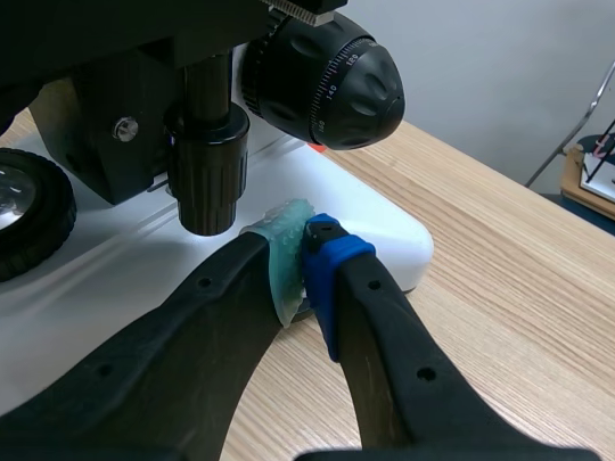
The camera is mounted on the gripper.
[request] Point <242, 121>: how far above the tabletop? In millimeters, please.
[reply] About 130 mm
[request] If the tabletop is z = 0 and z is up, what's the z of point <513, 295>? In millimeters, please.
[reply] About 0 mm
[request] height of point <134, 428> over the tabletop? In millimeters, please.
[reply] About 148 mm
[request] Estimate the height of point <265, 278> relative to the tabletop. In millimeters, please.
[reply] About 131 mm
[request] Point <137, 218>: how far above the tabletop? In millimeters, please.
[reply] About 69 mm
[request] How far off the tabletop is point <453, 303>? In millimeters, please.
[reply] About 0 mm
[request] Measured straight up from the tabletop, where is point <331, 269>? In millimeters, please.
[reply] About 139 mm
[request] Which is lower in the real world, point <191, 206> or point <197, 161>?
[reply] Point <191, 206>
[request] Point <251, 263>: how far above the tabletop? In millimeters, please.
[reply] About 138 mm
